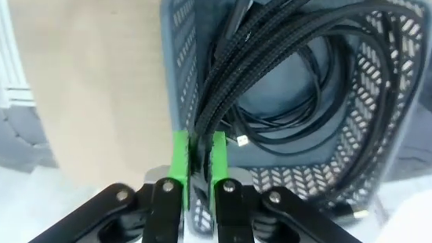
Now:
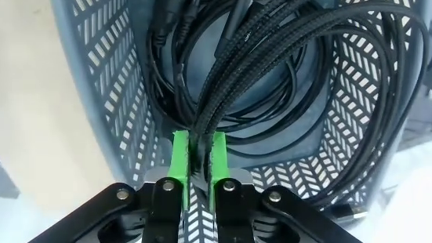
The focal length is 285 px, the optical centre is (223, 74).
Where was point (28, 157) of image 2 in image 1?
[77, 135]
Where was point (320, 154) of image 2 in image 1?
[331, 163]
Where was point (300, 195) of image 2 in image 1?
[307, 196]
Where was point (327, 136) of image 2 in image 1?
[339, 148]
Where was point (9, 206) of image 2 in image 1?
[21, 182]
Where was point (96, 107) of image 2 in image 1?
[177, 99]
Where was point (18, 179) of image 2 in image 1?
[60, 154]
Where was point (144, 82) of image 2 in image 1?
[198, 84]
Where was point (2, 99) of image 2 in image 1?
[65, 81]
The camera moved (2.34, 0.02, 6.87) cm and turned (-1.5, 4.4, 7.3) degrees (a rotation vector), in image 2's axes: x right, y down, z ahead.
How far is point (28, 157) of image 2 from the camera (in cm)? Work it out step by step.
In image 1: (77, 135)
Lens distortion: too large to triangulate
Depth by eye ≈ 32.0 cm
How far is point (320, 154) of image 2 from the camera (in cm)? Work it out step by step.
In image 1: (331, 163)
Lens distortion: too large to triangulate
Depth by eye ≈ 35.3 cm
